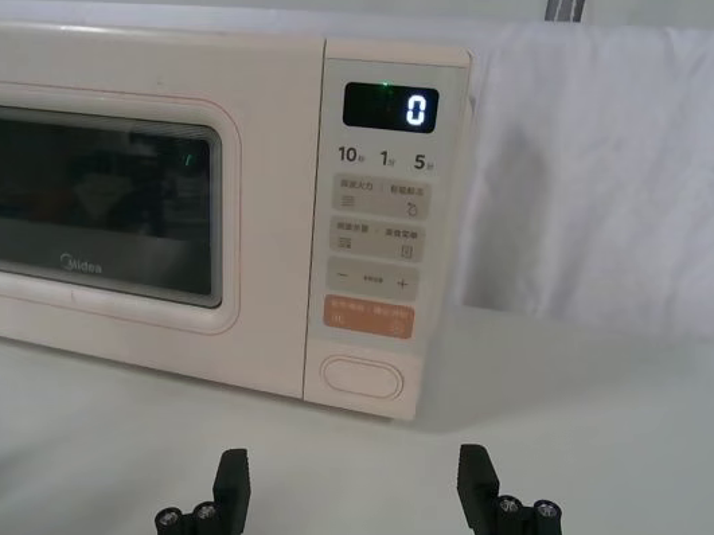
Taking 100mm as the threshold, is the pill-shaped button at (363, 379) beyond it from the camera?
yes
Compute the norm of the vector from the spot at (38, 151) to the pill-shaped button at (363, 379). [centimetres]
27.5cm
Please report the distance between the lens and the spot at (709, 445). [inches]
16.0in
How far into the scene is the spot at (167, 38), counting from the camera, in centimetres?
31.0cm
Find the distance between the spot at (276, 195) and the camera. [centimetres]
33.2cm
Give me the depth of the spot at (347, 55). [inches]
11.7in
